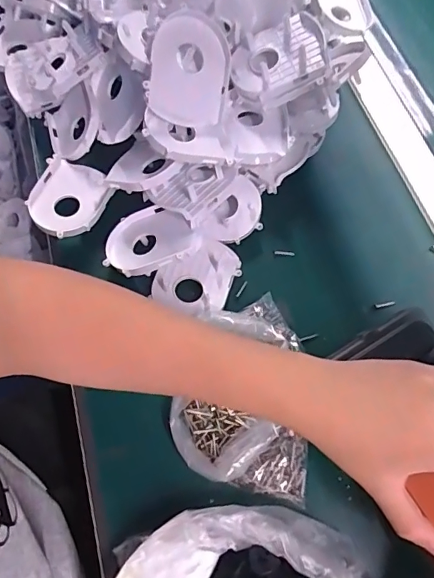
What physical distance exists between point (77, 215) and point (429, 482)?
1.098 feet

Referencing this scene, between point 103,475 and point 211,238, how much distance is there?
21.4 cm

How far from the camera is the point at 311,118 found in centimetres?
44.1

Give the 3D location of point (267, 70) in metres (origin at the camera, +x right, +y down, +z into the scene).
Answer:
(0.040, -0.186, 0.397)

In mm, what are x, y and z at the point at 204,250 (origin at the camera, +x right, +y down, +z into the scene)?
(-14, -34, 411)

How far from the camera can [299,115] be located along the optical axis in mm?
438

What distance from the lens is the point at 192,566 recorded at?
0.286 meters

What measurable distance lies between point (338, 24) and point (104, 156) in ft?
0.900

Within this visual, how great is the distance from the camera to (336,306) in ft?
1.358

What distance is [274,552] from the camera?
306 mm

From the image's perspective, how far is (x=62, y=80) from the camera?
42.5 centimetres

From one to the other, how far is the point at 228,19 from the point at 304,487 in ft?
1.266

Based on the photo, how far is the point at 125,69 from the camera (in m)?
0.413

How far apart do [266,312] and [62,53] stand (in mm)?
315

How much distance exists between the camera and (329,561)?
0.304 meters

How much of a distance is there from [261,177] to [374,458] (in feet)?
0.836

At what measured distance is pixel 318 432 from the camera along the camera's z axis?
11.19 inches

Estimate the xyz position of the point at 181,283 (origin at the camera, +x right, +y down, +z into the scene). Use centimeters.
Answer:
(-3.4, -0.5, 40.1)
